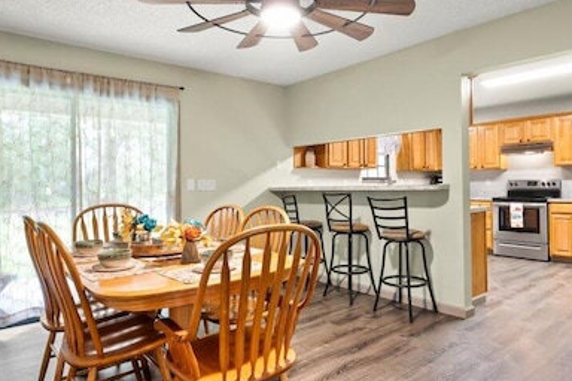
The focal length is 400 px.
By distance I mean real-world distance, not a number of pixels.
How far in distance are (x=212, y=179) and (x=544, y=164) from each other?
16.8ft

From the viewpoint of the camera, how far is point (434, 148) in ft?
19.6

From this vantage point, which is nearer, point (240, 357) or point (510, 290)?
point (240, 357)

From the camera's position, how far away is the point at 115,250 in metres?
1.97

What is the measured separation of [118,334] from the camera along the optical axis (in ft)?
6.32

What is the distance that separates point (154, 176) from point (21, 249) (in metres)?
1.25

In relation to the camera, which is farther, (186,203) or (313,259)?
(186,203)

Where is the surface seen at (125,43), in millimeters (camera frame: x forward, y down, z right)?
(3637, -1306, -1415)

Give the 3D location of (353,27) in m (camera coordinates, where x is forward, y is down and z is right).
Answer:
(2.32, -0.95, 0.40)

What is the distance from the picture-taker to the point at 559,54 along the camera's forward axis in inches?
110

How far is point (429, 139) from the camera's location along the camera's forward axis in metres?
5.94

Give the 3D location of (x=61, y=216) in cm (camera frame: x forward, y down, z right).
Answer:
(354, 22, -191)

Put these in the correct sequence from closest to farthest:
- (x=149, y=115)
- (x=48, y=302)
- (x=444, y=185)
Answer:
(x=48, y=302) < (x=444, y=185) < (x=149, y=115)

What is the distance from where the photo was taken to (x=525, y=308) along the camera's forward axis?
356 centimetres

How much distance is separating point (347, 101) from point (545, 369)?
3037 mm

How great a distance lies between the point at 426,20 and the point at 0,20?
325cm

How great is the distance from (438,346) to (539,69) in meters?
3.09

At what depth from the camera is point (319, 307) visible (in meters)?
3.74

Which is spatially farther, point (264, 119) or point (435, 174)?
point (435, 174)

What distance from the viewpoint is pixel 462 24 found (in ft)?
10.5

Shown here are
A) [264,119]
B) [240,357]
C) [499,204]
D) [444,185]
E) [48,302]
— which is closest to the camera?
[240,357]

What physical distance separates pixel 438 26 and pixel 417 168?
3.09 meters

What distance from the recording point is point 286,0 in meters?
1.93
